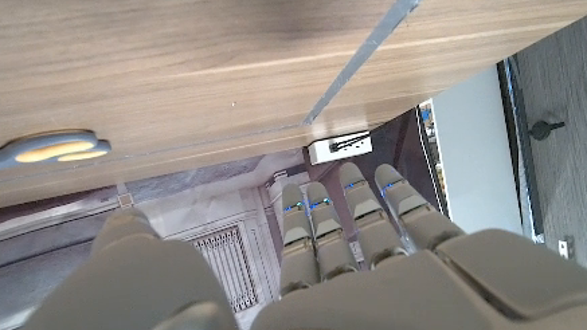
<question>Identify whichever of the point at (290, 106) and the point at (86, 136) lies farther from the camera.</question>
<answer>point at (290, 106)</answer>
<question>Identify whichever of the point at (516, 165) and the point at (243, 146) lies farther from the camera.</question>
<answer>point at (516, 165)</answer>
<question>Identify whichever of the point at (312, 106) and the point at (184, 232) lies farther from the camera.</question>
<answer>point at (184, 232)</answer>
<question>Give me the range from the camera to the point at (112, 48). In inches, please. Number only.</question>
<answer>7.2</answer>
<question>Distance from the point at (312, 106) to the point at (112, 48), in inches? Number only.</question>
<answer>10.3</answer>
